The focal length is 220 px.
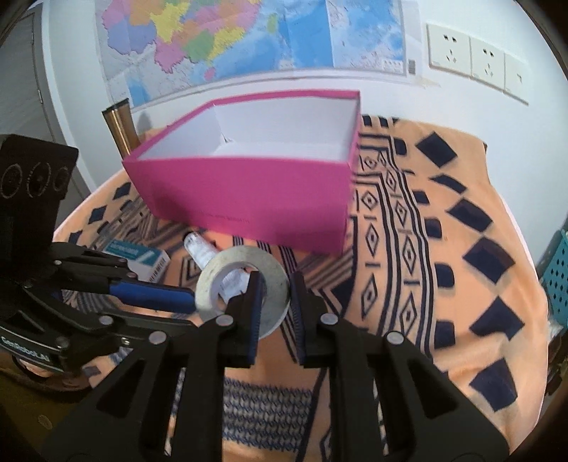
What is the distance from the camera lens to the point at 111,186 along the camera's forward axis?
44.4 centimetres

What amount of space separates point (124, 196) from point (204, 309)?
1.297 feet

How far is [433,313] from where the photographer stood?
143 millimetres

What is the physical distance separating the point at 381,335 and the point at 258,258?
11.8 centimetres

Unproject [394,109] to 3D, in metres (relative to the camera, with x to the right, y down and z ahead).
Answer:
(0.217, -0.207, 0.319)

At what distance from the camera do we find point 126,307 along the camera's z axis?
19.3 centimetres

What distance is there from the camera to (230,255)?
0.136 m

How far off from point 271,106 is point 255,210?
0.250 meters

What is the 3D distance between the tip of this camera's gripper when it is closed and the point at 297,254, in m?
0.096

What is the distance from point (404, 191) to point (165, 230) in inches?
13.50

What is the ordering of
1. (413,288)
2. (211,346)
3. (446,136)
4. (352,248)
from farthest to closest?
(446,136) → (352,248) → (413,288) → (211,346)

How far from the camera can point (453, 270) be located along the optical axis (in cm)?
16.7

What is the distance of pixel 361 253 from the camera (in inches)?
8.21

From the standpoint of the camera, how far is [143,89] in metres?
0.479

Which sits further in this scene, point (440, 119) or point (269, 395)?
point (440, 119)

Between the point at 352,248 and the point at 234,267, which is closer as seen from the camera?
the point at 234,267

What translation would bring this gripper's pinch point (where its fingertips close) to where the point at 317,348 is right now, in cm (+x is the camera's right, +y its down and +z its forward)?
(1.4, 0.9, -6.0)

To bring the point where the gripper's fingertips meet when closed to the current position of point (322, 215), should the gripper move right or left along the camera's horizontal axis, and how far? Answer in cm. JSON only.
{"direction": "right", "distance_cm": 3.8}

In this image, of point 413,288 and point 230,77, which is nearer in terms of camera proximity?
point 413,288

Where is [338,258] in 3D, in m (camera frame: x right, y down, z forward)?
(0.062, 0.035, 0.211)

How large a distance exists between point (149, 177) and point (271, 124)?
248 mm

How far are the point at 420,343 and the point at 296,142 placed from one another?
375 millimetres

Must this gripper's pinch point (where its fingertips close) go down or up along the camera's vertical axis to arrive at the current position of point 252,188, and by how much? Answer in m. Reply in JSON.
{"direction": "up", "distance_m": 0.066}

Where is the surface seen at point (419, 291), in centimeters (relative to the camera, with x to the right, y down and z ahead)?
(13.1, 6.3, 16.3)

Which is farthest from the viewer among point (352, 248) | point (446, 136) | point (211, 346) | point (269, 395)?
point (446, 136)

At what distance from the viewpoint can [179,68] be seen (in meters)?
0.407

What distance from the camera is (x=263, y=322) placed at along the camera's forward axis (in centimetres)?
11.5
